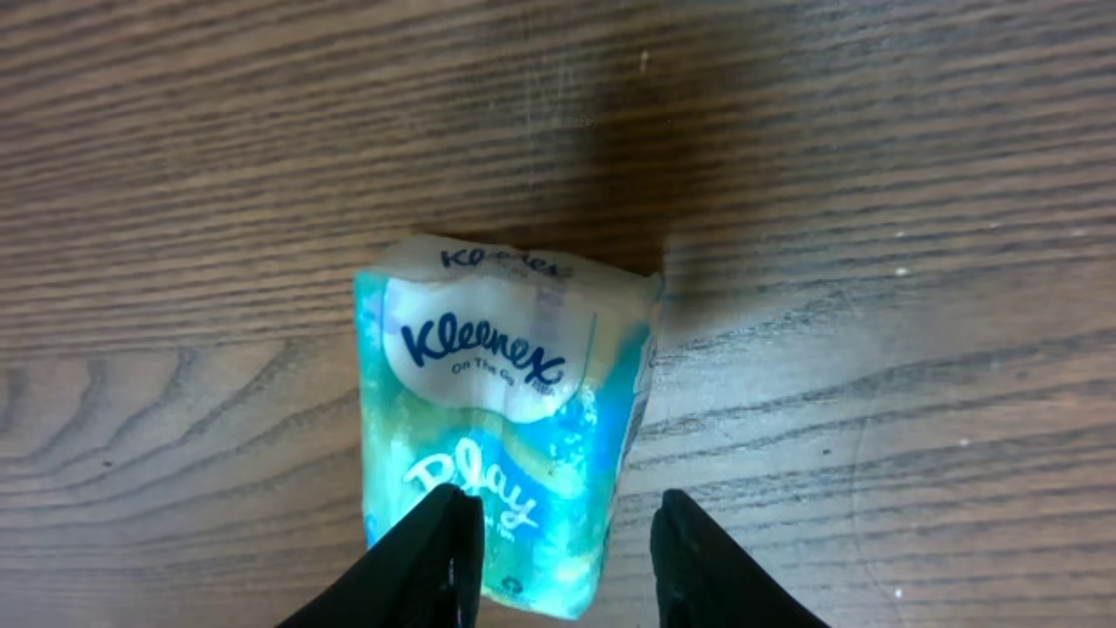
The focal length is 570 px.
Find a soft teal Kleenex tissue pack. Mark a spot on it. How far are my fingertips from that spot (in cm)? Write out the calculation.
Where the fingertips would meet: at (553, 515), depth ≈ 9.5 cm
Soft teal Kleenex tissue pack: at (506, 332), depth ≈ 9.3 cm
Forward = object depth − fingertip depth = 9.3 − 9.5 = -0.2 cm
Right of the fingertips ≈ -0.8 cm
Down from the fingertips ≈ -3.1 cm
Straight-line distance = √(forward² + right² + down²) = √((-0.2)² + (-0.8)² + (-3.1)²) = 3.2 cm
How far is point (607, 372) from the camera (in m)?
0.093
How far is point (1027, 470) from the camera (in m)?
0.114
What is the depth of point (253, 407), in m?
0.148
